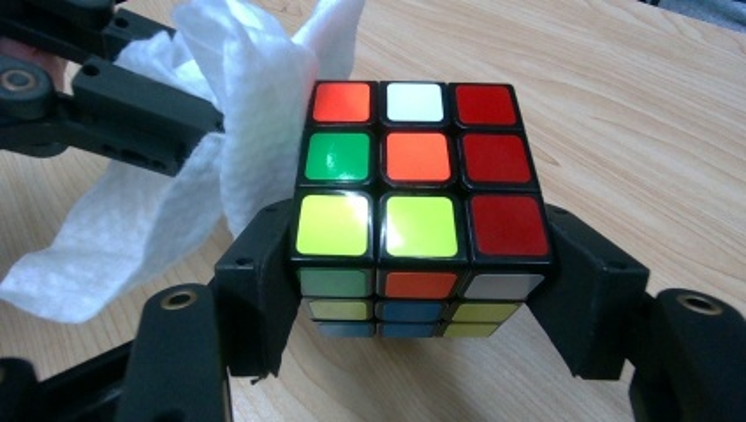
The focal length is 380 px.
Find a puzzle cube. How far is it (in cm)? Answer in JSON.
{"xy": [414, 176], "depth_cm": 7.7}
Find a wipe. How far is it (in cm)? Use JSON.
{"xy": [259, 116], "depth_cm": 8.8}
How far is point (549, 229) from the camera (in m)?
0.073
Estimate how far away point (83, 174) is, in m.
0.233
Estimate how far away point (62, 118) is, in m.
0.077
